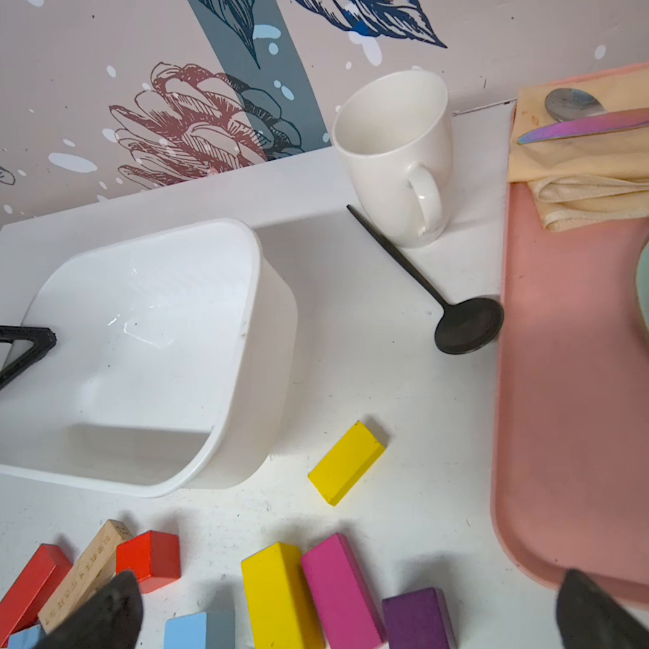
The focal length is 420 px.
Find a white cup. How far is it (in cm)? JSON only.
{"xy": [391, 129], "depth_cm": 32.4}
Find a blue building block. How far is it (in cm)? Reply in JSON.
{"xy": [198, 637], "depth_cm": 24.3}
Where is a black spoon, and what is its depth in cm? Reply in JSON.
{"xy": [469, 323], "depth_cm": 28.2}
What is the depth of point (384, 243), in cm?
36.2
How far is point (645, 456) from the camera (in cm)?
22.9
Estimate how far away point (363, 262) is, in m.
0.367
